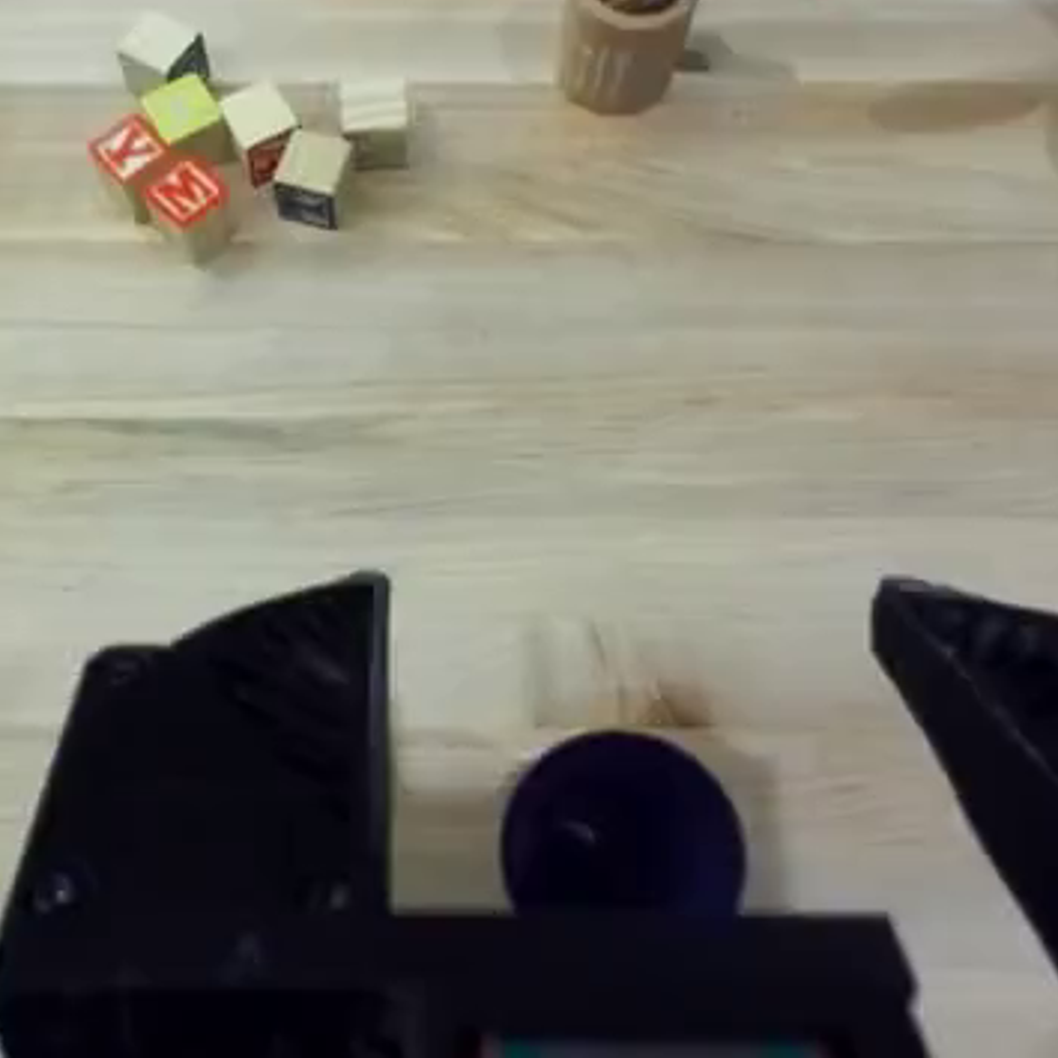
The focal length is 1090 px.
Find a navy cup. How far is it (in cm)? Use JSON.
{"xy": [626, 826], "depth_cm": 37.4}
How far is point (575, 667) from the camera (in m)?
0.452
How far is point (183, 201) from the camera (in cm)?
48.9
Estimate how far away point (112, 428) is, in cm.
48.8
